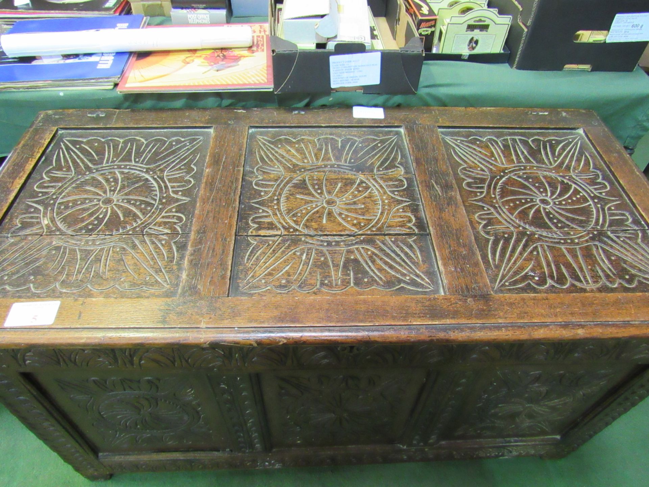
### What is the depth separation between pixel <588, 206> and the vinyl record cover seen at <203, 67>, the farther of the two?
6.5 inches.

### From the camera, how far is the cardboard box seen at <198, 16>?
47.1 inches.

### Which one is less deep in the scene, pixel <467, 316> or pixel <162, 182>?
Pixel <467, 316>.

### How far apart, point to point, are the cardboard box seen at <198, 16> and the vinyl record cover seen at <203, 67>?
7.6 inches.

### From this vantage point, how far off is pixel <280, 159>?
38.7 inches.

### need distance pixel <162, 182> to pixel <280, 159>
8.6 inches.

